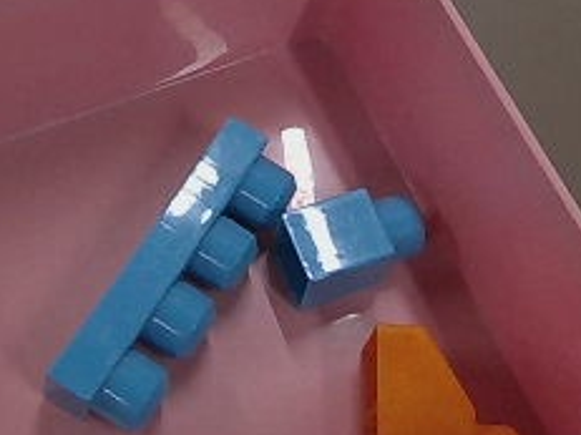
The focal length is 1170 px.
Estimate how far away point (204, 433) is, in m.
0.448
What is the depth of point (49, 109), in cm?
49.3
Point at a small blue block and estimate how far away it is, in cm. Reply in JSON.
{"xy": [338, 247], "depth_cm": 46.0}
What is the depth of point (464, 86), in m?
0.445
